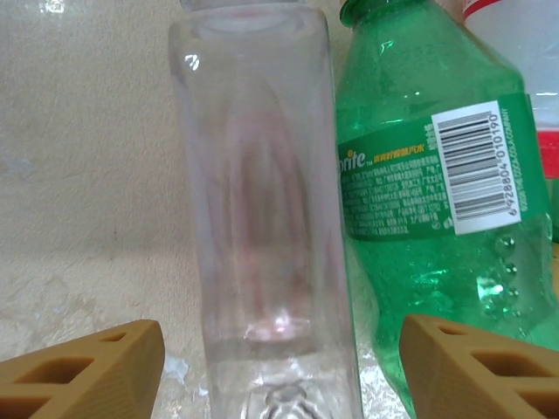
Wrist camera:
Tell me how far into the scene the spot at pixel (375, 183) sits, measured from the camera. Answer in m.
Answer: Approximately 0.095 m
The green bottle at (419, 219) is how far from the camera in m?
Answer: Approximately 0.090 m
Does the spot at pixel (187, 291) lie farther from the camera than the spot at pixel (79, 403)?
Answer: Yes
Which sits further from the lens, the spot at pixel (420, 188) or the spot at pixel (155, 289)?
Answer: The spot at pixel (155, 289)
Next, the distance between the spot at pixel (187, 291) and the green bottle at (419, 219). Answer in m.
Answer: Approximately 0.100 m
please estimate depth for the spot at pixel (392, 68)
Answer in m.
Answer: Approximately 0.095 m
